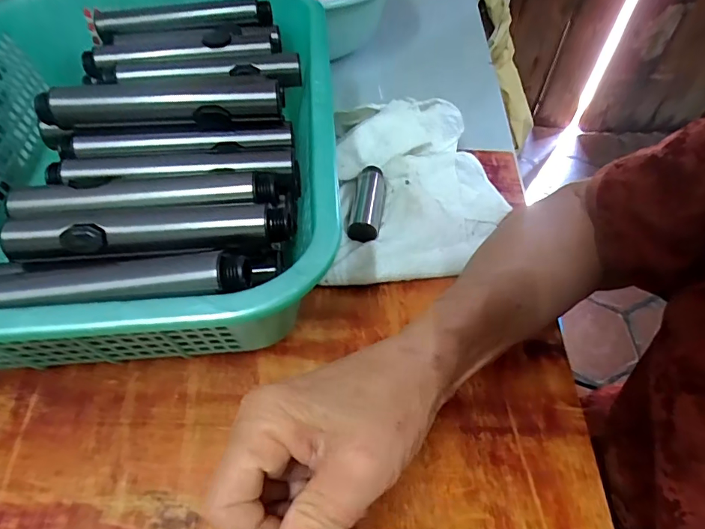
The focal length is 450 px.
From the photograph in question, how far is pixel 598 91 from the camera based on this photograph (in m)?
1.675

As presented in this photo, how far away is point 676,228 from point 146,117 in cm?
32.6

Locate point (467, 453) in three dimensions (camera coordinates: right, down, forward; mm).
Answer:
(71, 117, 279)

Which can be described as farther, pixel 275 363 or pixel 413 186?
pixel 413 186

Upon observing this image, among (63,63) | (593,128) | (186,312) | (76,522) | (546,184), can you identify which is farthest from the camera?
(593,128)

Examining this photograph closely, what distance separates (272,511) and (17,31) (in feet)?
1.532

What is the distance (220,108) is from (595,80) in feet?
6.450

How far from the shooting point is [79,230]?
24.3 cm

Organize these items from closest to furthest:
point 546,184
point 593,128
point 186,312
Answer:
point 186,312 → point 546,184 → point 593,128

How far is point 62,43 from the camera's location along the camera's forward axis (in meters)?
0.448

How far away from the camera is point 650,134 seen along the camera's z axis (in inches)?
67.56

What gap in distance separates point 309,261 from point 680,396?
0.185m

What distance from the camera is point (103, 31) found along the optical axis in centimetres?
39.6

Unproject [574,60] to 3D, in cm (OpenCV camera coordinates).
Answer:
(87.7, -80.6, 176.9)

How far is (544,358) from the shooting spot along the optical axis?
0.317 m

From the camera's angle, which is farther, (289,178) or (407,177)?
(407,177)

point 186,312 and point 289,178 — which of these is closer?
point 186,312

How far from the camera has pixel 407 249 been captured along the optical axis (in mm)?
353

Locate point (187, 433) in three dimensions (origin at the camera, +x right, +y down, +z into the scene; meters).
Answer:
(-0.101, 0.104, 0.284)

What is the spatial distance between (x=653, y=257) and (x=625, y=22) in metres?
1.733

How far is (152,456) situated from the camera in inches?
10.86

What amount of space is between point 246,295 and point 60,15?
395 millimetres

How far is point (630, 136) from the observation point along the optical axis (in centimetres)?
171.0
